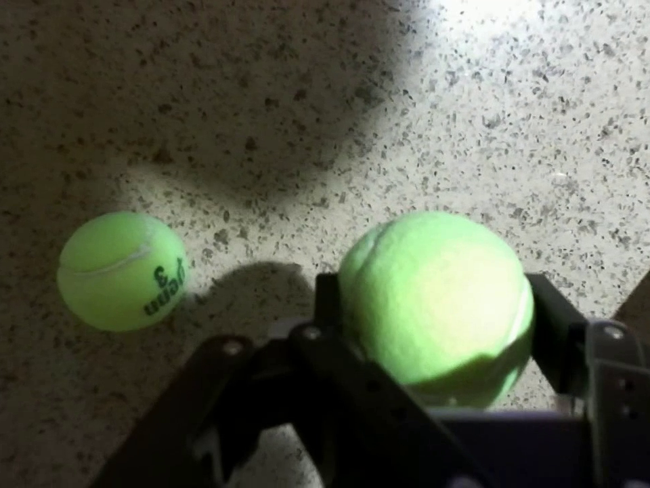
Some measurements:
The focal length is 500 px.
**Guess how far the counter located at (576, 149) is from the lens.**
It's about 31.6 centimetres away.

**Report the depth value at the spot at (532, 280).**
I'd say 15.3 centimetres.

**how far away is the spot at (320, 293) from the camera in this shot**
It's 14.6 centimetres away.

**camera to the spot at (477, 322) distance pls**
I'd say 13.2 centimetres.

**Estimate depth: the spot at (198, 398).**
Somewhere near 9.8 centimetres.

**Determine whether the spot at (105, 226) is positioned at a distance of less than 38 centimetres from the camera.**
yes

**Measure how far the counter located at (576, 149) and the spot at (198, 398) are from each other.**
It comes to 30.1 centimetres.

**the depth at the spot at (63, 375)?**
I'd estimate 33.4 centimetres.

